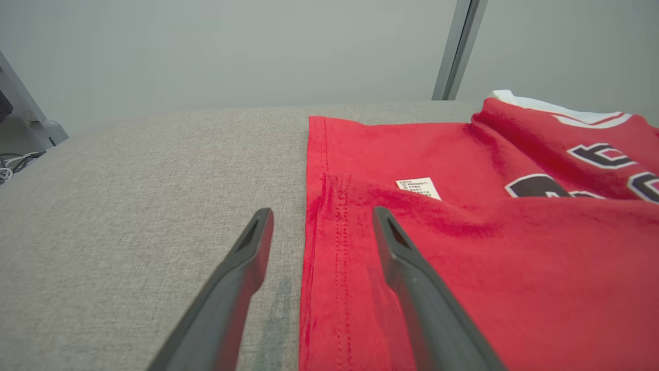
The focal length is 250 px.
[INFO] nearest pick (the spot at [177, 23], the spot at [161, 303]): spot at [161, 303]
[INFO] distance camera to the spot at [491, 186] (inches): 7
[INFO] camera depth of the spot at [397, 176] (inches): 8
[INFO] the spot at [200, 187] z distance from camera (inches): 8
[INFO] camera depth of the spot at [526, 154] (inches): 8
